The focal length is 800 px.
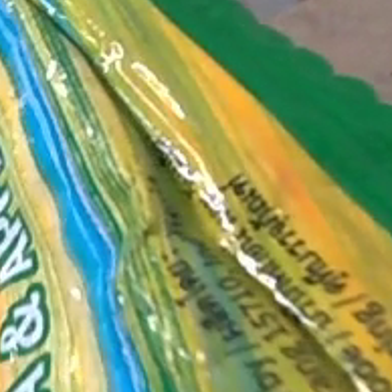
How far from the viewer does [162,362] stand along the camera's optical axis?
0.207 feet

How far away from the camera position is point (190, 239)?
0.069m

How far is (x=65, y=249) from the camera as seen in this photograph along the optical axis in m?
0.070

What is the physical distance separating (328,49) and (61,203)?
63.9 cm

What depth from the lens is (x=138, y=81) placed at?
0.076 meters

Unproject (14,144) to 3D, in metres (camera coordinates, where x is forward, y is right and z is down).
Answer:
(0.076, -0.017, -0.005)

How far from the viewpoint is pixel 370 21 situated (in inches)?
27.72

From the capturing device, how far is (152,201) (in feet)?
0.231

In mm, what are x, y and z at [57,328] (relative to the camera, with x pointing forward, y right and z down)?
(67, -12, 11)

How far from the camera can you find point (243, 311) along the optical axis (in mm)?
65

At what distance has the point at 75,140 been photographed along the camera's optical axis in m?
0.074

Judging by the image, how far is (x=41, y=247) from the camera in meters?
0.071

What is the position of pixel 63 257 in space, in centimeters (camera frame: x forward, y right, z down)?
(6.9, -1.2, 0.5)
